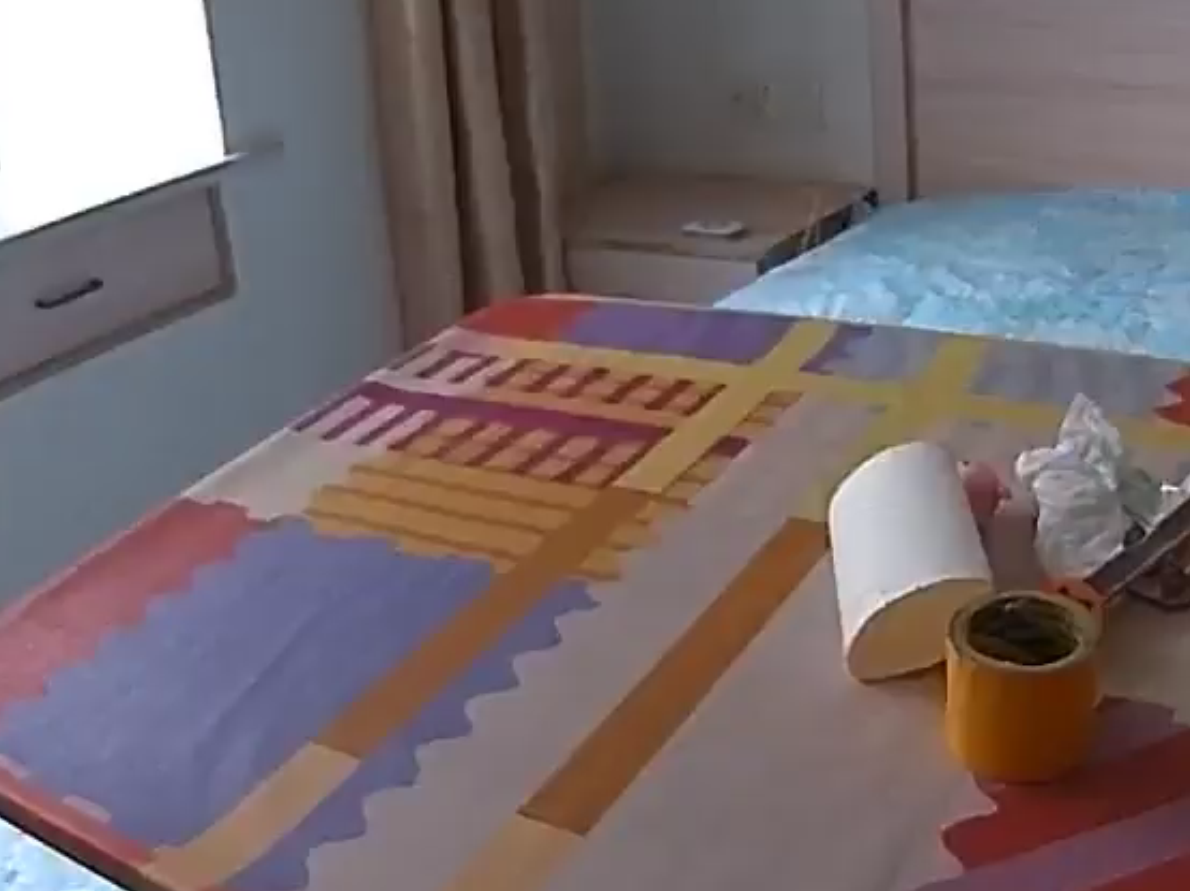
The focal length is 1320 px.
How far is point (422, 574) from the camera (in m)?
0.528
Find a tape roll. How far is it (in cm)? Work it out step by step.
Position in the image: (1023, 662)
Edge pixels: (948, 688), (1098, 688)
Apparent size = 1098 - 948 = 150 px
Real size ≈ 4.4 cm
Distance from the camera = focal length × real size / apparent size = 1320 × 4.4 / 150 = 38.7 cm
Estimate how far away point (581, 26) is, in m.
2.444
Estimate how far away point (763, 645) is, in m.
0.460
